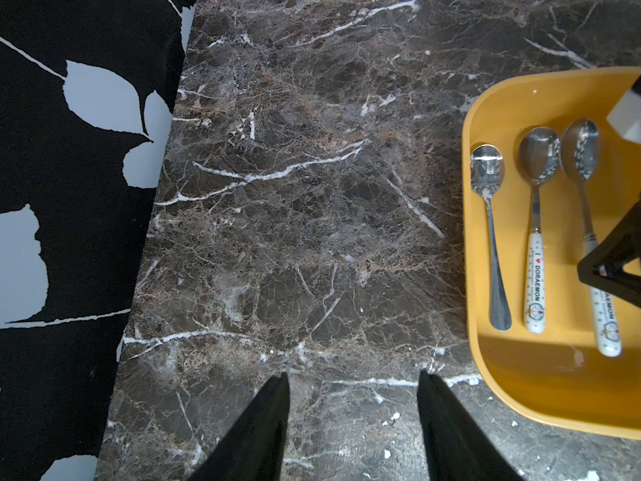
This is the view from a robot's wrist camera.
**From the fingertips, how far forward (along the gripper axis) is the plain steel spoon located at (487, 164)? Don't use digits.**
Nineteen centimetres

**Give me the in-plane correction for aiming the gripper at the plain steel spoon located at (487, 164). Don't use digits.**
Right: thirteen centimetres / up: three centimetres

